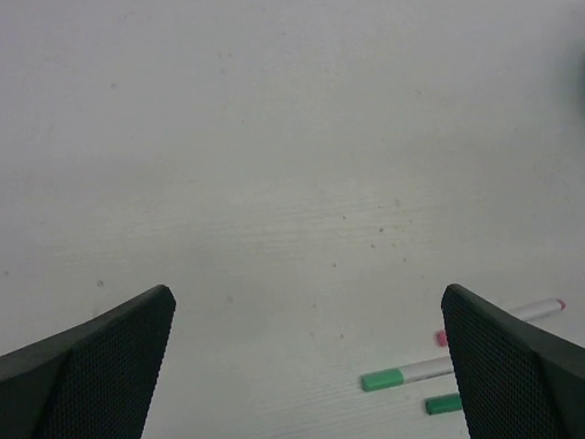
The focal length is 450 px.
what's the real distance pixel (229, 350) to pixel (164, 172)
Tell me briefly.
Roughly 0.145 metres in a straight line.

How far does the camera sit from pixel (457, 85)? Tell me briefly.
Maybe 0.411 metres.

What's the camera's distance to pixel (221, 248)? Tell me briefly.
Estimated at 0.348 metres.

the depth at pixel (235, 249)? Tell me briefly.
Roughly 0.349 metres.

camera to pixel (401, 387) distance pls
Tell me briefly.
About 0.343 metres from the camera.

